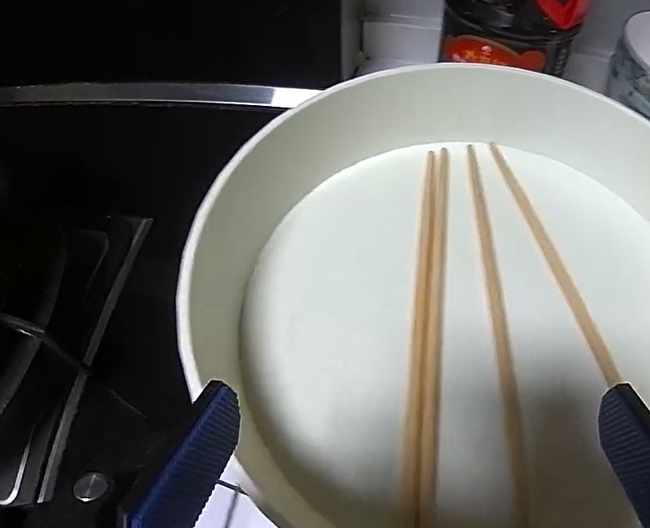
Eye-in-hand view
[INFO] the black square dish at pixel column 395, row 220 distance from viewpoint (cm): no black square dish in this image
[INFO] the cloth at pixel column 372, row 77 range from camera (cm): no cloth in view
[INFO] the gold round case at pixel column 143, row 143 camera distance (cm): not visible
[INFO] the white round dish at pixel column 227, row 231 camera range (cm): 24.1
